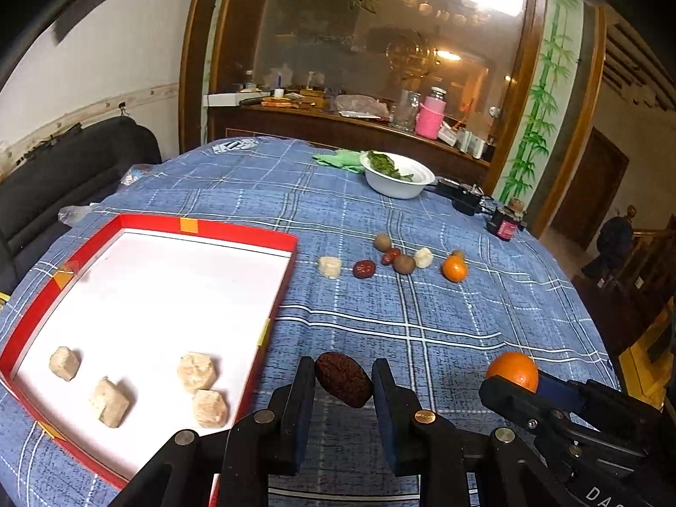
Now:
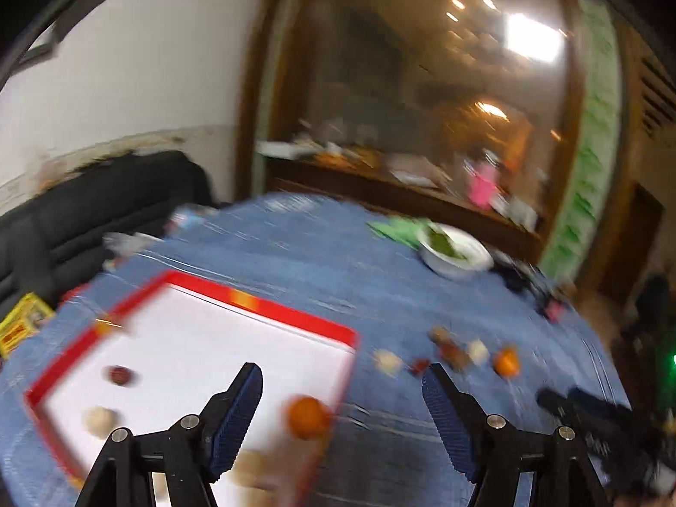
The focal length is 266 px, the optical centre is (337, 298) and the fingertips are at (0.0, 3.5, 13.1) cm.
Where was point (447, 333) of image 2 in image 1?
[391, 240]
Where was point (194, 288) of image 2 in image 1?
[143, 226]
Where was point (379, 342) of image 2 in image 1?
[323, 251]
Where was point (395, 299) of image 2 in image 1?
[338, 215]
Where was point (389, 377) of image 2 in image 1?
[333, 280]
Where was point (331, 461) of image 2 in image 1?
[277, 358]
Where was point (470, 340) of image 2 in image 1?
[416, 247]
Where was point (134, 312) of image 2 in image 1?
[89, 260]
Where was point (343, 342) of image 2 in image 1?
[284, 250]
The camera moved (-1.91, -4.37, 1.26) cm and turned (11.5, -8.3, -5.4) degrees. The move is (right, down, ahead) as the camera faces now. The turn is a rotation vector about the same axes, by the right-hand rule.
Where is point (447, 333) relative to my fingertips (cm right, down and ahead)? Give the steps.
In image 1: (391, 240)
Lens distortion: too large to triangulate
Estimated depth ≈ 30.6 cm
Right of the camera ≈ 13.5 cm
Down from the camera ≈ 4.2 cm
From the fingertips = (right, down, depth) - fingertips = (13.5, 4.2, 30.6) - (0.0, 3.5, 13.1) = (13.5, 0.7, 17.5) cm
Between the fingers? no
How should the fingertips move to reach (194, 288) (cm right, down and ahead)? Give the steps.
In image 1: (143, 226)
Lens distortion: too large to triangulate
Estimated depth ≈ 30.1 cm
Right of the camera ≈ -18.1 cm
Down from the camera ≈ -1.3 cm
From the fingertips = (right, down, depth) - fingertips = (-18.1, -1.3, 30.1) - (0.0, 3.5, 13.1) = (-18.1, -4.8, 17.0) cm
Between the fingers? no
